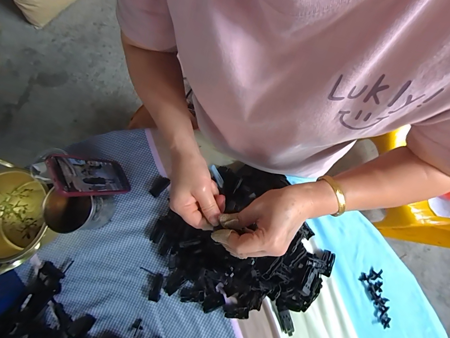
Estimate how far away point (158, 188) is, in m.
0.497
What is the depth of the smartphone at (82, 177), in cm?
43.7
